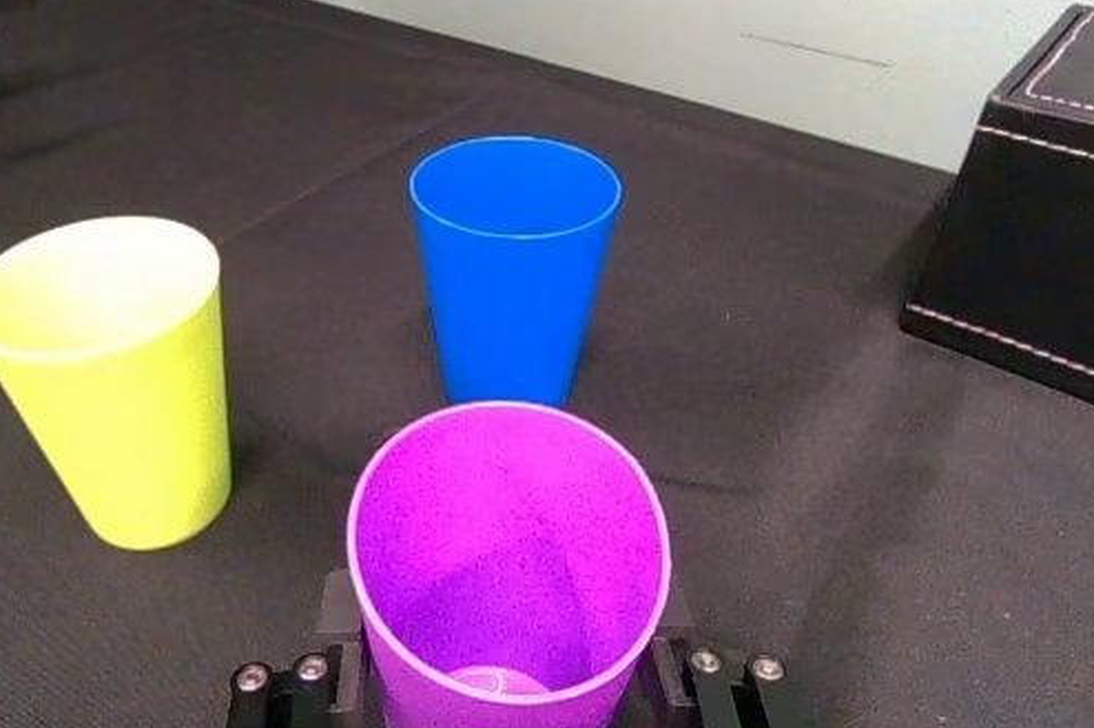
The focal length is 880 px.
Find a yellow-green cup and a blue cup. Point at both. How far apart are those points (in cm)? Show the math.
Yellow-green cup: pixel (94, 319), depth ≈ 25.2 cm
Blue cup: pixel (517, 213), depth ≈ 30.2 cm
Gap in the image plane ≈ 13.2 cm
Depth gap = 30.2 − 25.2 = 5.0 cm
Distance = √(gap in the image plane² + depth gap²) = √(13.2² + 5.0²) = 14.1 cm
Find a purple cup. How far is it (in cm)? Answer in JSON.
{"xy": [508, 529], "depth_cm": 18.3}
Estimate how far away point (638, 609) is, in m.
0.162
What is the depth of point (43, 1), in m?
0.674
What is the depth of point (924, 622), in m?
0.235
